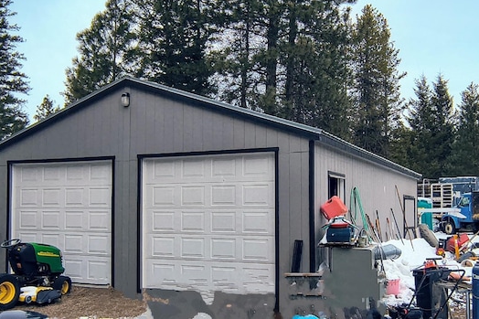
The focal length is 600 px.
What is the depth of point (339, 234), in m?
8.828
